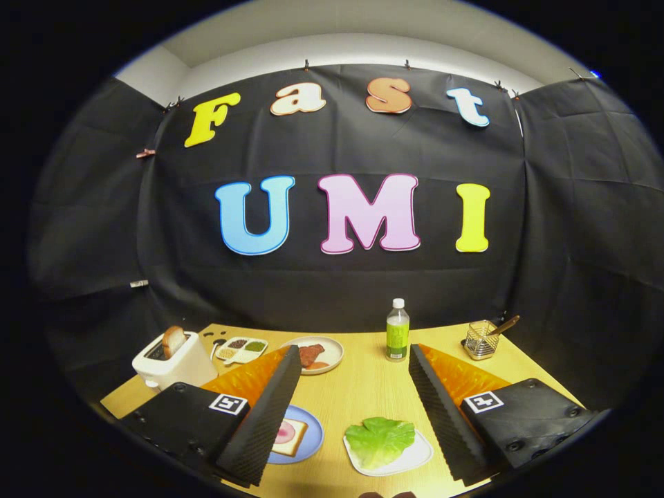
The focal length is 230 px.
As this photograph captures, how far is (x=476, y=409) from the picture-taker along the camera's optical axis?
1.88 inches

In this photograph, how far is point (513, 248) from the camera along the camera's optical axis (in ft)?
2.402

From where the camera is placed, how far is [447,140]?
2.317ft

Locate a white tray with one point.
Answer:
[420,457]

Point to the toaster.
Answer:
[173,360]

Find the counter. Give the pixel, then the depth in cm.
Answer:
(366,386), 44.4 cm

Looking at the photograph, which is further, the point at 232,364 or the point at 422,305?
the point at 422,305

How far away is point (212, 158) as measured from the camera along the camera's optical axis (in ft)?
2.636

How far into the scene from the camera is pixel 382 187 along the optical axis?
74.4 centimetres

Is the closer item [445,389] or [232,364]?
[445,389]

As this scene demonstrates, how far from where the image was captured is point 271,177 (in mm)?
783

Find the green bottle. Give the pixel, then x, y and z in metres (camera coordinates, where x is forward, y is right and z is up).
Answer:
(397,332), at (0.522, 0.162, -0.243)

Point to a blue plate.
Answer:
[312,438]

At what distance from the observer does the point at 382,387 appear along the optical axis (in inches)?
16.98

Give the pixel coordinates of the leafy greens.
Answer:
(380,440)

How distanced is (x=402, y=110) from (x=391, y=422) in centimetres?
111.7

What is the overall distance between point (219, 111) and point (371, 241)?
3.273ft

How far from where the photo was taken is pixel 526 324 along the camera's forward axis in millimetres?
658

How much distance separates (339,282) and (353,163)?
0.489 m

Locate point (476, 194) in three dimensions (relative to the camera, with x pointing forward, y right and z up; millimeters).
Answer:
(722, 549, 253)

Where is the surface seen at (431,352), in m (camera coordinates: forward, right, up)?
(0.115, 0.059, -0.072)

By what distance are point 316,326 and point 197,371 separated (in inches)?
20.58

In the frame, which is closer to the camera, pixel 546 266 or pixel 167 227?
pixel 546 266
